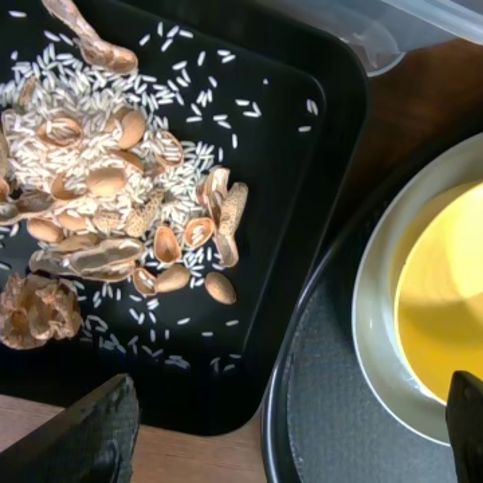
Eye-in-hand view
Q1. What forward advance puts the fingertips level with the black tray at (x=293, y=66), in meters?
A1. About 0.150 meters.

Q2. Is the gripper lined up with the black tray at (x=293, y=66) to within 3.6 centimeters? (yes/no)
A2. No.

